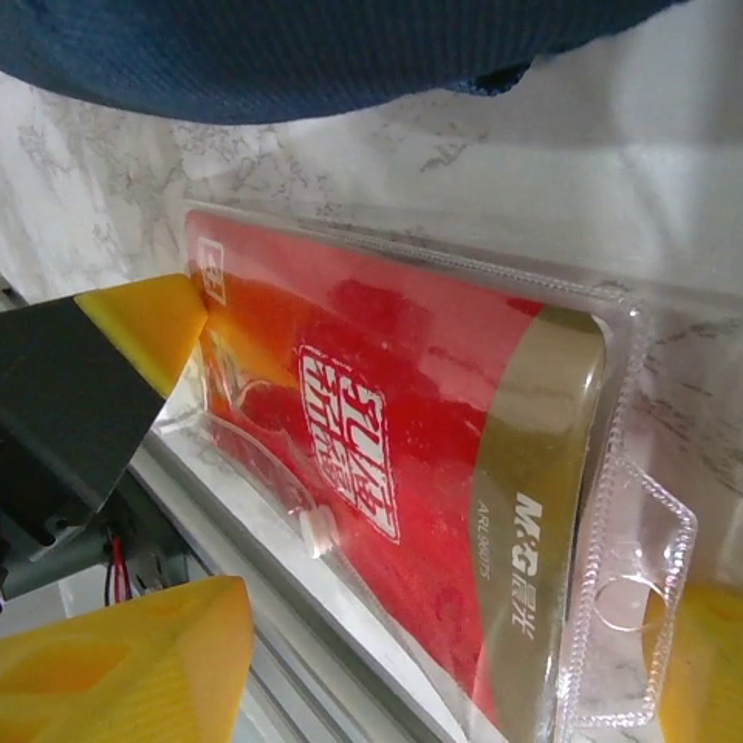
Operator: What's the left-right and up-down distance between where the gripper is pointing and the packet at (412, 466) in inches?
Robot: 0.3 left / 0.3 up
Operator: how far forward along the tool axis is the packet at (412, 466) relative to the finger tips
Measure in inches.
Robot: 1.1
